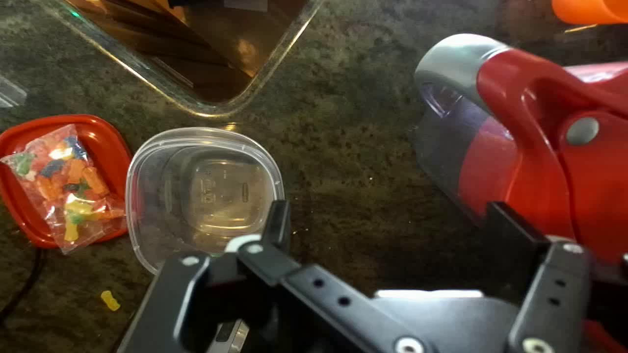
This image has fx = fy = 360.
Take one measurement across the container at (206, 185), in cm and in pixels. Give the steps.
True size ≈ 15.7 cm
Opposite edges: (126, 211), (277, 169)
Size in the image = sqrt((277 - 126)^2 + (211 - 169)^2) = 157 px
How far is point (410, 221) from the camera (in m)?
0.46
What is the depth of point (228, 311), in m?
0.12
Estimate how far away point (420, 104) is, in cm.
41.6
